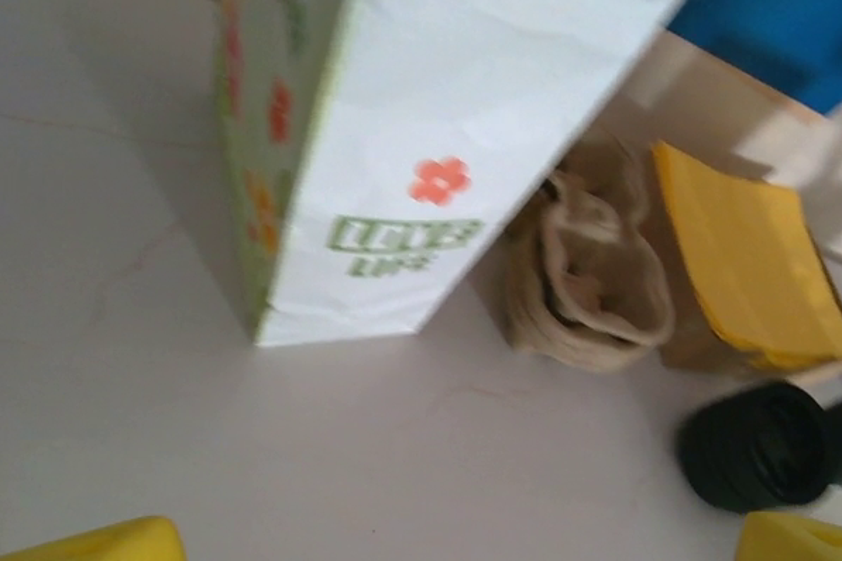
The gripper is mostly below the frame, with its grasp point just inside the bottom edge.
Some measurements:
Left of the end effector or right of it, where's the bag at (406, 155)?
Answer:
Compared with the jaws, the bag at (406, 155) is off to the left.
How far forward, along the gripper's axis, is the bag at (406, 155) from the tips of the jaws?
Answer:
The along-axis distance from the fingertips to the bag at (406, 155) works out to 15.6 cm.
